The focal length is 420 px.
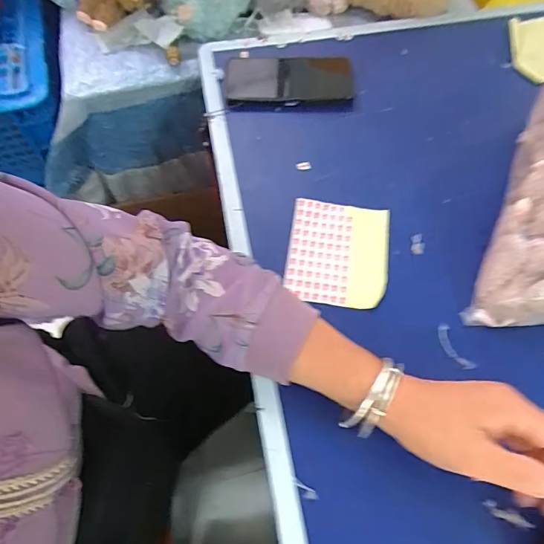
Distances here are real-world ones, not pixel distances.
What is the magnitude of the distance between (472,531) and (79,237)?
0.37m

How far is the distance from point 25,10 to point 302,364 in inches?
26.89

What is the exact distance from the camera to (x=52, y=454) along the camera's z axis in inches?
11.46

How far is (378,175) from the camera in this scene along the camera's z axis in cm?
48.0

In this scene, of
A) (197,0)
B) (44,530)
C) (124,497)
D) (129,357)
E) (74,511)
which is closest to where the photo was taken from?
(44,530)

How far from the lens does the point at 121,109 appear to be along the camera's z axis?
1.923 feet

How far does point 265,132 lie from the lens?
0.51 metres

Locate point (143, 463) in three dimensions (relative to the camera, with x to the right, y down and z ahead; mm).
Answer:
(-126, 187, 407)

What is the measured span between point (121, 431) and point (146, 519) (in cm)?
8.4

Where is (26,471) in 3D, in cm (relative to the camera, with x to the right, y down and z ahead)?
(-15.9, 12.9, 27.0)

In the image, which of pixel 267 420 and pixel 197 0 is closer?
pixel 267 420

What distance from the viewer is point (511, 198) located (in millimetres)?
410

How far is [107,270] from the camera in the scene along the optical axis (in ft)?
0.99

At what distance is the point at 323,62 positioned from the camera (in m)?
0.55

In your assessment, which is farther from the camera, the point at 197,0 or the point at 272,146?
the point at 197,0

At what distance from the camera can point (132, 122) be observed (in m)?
0.61

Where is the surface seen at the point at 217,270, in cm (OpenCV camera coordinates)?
(-4.7, -0.2, 35.6)

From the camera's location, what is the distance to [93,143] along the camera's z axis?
0.64m

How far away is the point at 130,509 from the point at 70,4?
0.69 meters

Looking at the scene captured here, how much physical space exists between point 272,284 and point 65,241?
16.6 centimetres

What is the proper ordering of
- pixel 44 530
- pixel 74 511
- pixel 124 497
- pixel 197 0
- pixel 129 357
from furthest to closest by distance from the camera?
1. pixel 197 0
2. pixel 129 357
3. pixel 124 497
4. pixel 74 511
5. pixel 44 530

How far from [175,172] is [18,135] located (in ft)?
0.77
